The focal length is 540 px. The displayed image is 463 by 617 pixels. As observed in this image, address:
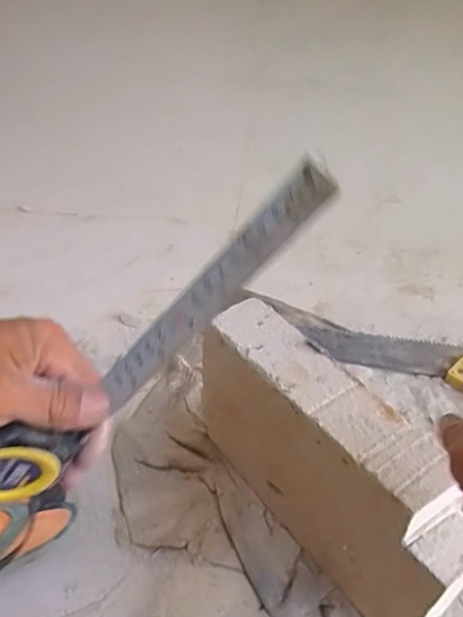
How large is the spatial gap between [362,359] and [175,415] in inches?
11.55

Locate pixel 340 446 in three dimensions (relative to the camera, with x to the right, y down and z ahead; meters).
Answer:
(0.095, 0.121, 0.476)

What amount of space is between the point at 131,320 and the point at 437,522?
0.55 metres

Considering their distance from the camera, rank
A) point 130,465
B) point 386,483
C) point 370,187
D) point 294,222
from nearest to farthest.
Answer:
1. point 294,222
2. point 386,483
3. point 130,465
4. point 370,187

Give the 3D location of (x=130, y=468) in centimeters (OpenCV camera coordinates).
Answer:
(-12.6, 19.9, 66.6)

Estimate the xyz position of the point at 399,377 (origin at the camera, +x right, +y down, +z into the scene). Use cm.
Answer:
(24.2, 9.9, 78.7)

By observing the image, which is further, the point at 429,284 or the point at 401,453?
the point at 429,284

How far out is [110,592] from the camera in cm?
56.7

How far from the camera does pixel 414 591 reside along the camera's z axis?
460mm

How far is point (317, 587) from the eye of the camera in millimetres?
568

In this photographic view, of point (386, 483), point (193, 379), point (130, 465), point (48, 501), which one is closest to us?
point (386, 483)

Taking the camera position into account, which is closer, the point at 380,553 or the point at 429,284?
the point at 380,553

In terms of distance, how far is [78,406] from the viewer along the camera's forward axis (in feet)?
0.95

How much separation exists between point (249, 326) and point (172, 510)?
238 mm

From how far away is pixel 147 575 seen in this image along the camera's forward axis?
58.0 centimetres

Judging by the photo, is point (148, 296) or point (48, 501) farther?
point (148, 296)

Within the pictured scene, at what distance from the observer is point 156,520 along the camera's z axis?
0.62 m

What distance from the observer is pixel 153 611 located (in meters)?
0.55

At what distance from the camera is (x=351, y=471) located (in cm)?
47.7

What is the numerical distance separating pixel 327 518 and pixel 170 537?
0.18 metres

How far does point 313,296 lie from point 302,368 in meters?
0.40

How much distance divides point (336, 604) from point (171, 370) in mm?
368

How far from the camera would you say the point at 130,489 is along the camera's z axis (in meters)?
0.64
